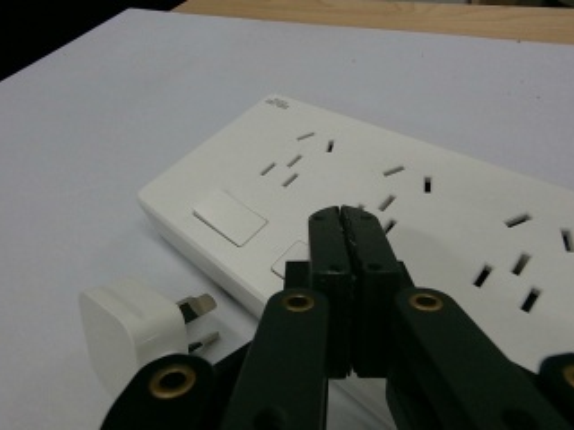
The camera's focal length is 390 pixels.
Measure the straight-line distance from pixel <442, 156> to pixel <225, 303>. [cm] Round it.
They're about 10 cm apart.

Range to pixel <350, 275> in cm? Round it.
That's 8 cm.

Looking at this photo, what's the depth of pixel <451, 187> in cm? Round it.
Pixel <451, 187> sits about 13 cm away.

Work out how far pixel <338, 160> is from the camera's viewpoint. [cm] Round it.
15 cm, roughly.

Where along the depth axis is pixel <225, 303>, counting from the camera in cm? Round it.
Pixel <225, 303> sits about 15 cm away.

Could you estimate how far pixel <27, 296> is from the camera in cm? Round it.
Roughly 18 cm.

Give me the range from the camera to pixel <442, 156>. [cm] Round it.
The camera is 14 cm from pixel <442, 156>.

